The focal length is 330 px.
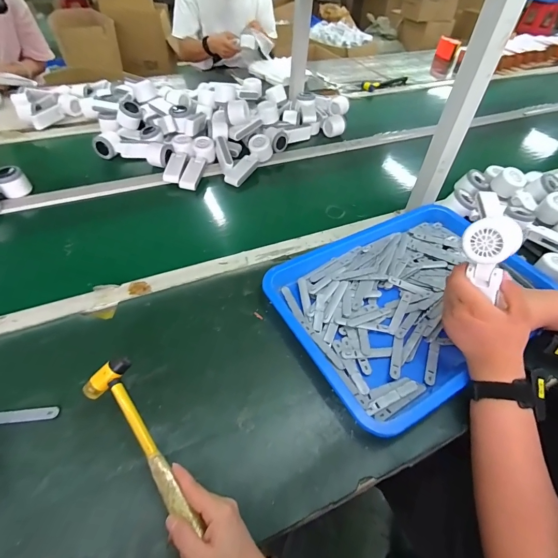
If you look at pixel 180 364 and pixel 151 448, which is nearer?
pixel 151 448

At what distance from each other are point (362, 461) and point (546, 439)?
308 millimetres

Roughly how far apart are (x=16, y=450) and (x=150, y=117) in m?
0.865

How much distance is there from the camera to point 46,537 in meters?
0.369

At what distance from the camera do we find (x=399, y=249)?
67.0 centimetres

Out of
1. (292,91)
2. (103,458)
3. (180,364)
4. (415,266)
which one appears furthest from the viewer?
(292,91)

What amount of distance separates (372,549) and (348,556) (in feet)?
0.236

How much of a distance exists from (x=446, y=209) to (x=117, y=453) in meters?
0.743

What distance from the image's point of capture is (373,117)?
55.15 inches

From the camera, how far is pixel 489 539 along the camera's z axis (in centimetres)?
39.9

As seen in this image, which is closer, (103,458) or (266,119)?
(103,458)

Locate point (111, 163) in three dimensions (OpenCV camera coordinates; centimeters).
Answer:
(-46.5, -32.0, 90.9)

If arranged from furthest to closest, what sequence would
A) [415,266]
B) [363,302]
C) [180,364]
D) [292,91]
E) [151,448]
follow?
[292,91] → [415,266] → [363,302] → [180,364] → [151,448]

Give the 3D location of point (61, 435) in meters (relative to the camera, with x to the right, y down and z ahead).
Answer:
(-0.287, 0.206, 0.434)

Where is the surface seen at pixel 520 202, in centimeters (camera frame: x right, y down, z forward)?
(55.3, -17.5, 75.3)

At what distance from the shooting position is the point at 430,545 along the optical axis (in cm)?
54.2

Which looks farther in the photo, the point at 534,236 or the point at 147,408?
the point at 534,236

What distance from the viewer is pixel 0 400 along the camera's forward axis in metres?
0.456

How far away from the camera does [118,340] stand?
1.687 feet

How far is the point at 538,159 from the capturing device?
2.242m

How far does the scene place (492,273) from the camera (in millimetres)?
430

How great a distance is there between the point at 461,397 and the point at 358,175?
3.092 feet

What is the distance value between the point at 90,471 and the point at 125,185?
64.7 cm
